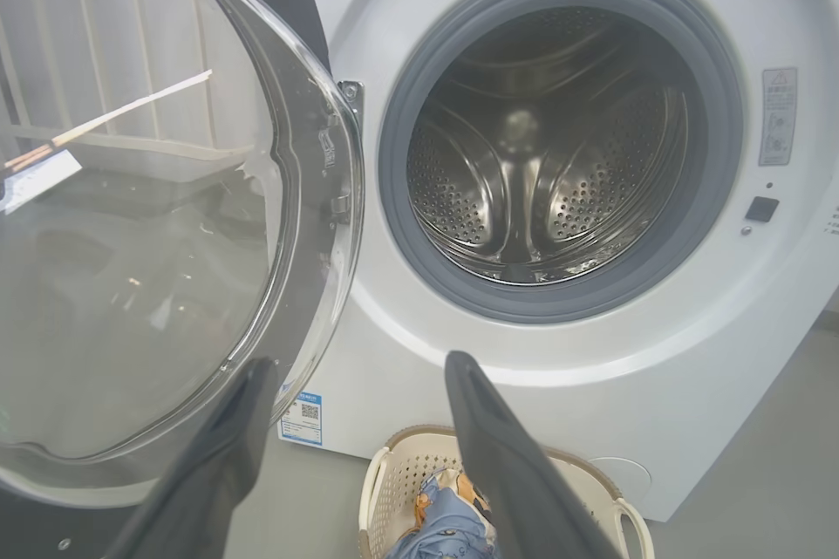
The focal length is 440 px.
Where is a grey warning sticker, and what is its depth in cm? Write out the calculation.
Location: (778, 116)
Endpoints: (776, 165), (780, 68)
Size in pixels = sqrt((780 - 776)**2 + (165 - 68)**2) = 97 px
Physical size ~ 8.0 cm
Distance = focal length * physical size / size in pixels = 440 * 8.0 / 97 = 36.3 cm
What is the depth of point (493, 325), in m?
0.509
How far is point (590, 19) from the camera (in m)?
0.360
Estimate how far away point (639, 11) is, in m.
0.332
